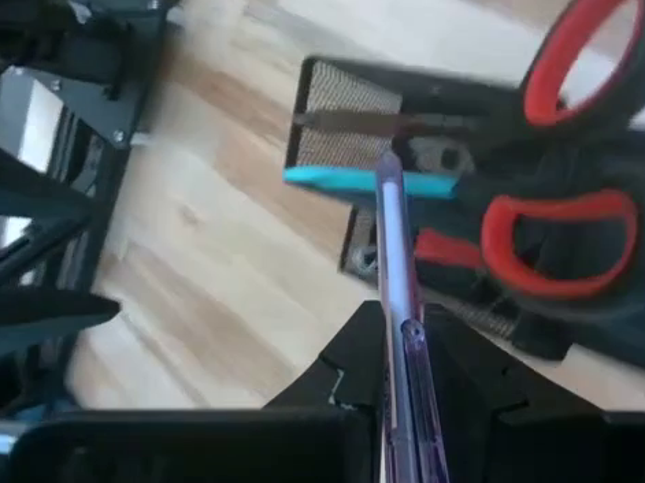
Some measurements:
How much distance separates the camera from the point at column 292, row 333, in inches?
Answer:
~13 inches
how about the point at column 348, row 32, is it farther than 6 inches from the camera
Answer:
yes
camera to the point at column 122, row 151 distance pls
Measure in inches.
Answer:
~16 inches
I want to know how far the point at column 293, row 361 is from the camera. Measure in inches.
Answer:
~13 inches
